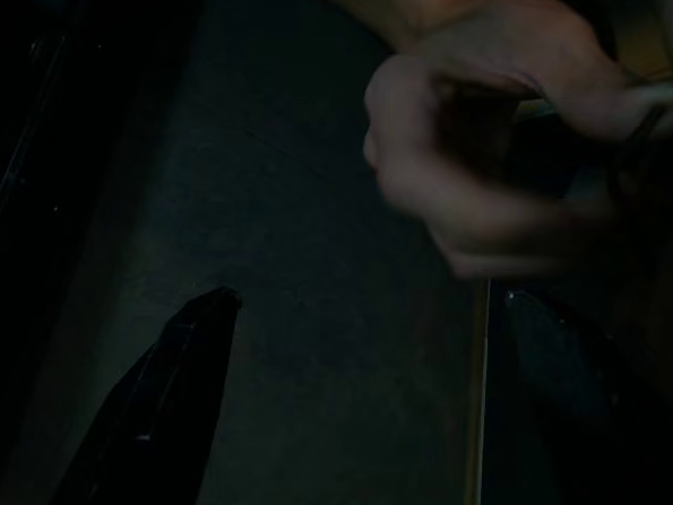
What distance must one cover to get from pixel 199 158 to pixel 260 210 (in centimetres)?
9.0

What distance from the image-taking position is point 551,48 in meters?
0.132

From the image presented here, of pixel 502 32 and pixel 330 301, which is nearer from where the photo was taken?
pixel 502 32

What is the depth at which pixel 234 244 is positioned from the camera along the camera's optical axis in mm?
504

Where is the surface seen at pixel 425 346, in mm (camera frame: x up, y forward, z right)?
(-149, 730, 142)

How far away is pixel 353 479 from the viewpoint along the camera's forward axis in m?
0.580

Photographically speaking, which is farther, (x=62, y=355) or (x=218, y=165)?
(x=218, y=165)

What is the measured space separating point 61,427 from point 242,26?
465 millimetres

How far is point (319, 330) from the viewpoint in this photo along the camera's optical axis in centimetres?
57.2

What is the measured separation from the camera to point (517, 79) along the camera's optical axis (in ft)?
0.469

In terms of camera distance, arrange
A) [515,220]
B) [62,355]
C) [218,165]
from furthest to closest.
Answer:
[218,165] → [62,355] → [515,220]

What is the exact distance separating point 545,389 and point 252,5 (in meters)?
0.600

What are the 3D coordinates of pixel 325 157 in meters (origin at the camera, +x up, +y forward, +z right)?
(0.127, 0.613, -0.015)

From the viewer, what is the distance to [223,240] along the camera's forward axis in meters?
0.494

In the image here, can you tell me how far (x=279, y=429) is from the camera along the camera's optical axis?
0.512 m

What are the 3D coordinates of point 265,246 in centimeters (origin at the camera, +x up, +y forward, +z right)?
(0.7, 53.1, -8.2)

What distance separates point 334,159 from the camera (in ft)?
2.045

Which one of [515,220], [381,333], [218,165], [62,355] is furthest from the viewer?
[381,333]

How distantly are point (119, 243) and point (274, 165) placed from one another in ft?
0.684

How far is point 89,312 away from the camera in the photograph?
39.1 centimetres

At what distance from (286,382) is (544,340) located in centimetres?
46.3

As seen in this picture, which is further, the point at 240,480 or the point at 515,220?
the point at 240,480

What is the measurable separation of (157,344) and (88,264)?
1.192 feet
